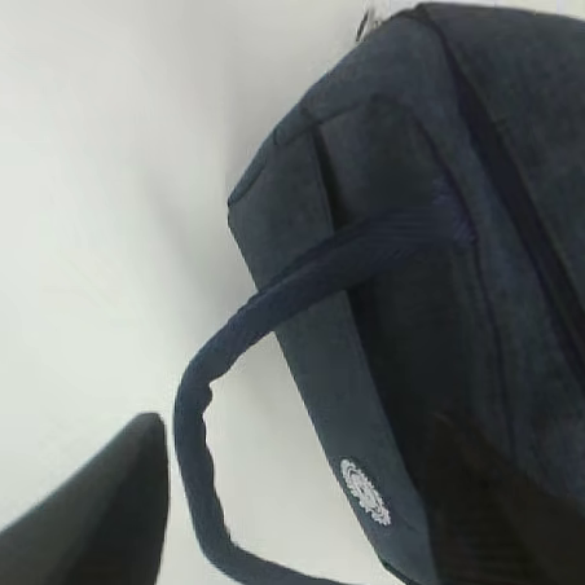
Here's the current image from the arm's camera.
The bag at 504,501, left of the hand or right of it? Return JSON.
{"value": "right"}
